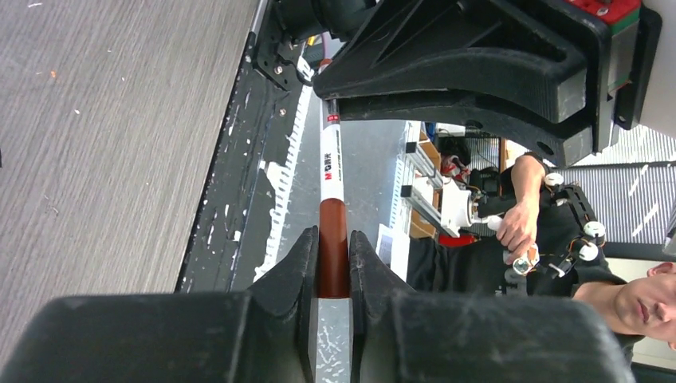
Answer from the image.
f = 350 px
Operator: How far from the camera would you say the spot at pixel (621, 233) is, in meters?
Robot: 3.169 meters
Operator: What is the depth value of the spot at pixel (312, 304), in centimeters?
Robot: 10.2 centimeters
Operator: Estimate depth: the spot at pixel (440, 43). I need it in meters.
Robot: 0.136 meters
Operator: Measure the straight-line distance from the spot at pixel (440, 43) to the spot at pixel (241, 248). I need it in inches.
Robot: 13.1 inches
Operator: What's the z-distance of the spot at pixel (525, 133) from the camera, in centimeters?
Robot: 13.3 centimeters
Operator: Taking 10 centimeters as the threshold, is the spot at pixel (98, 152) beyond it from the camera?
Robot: Yes
